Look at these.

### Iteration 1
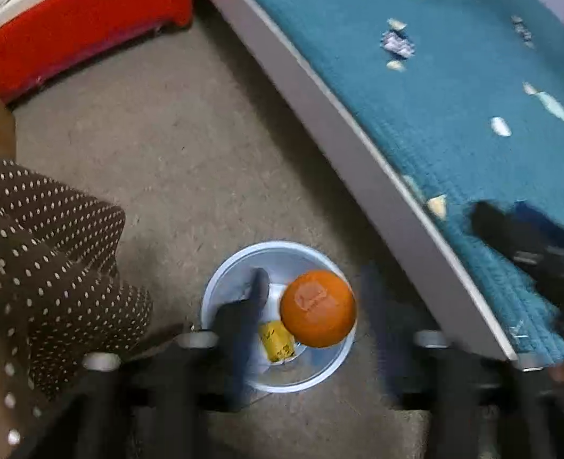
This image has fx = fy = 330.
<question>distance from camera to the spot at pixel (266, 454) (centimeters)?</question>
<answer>64.5 cm.</answer>
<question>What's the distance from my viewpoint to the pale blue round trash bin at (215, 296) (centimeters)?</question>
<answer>52.0 cm.</answer>

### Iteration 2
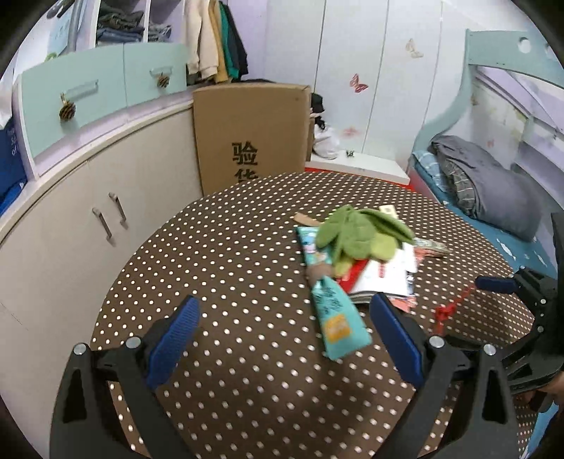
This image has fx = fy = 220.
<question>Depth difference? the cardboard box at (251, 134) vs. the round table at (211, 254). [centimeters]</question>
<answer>53.4 cm.</answer>
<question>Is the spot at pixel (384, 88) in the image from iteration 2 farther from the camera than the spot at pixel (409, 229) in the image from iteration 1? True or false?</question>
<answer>True.</answer>
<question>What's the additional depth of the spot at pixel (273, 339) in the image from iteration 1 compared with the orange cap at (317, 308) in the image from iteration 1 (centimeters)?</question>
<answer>58.2 cm.</answer>
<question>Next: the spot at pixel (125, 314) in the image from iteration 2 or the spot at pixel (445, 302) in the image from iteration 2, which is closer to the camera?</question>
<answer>The spot at pixel (125, 314) in the image from iteration 2.</answer>
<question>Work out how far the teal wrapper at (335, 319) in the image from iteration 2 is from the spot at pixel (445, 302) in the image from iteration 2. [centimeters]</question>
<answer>13.8 cm.</answer>
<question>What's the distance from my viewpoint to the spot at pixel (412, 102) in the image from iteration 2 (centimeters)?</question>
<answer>106.0 cm.</answer>
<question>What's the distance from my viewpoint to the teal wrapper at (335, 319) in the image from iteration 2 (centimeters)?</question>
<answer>14.1 cm.</answer>
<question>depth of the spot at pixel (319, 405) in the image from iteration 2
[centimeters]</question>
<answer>11.1 cm.</answer>
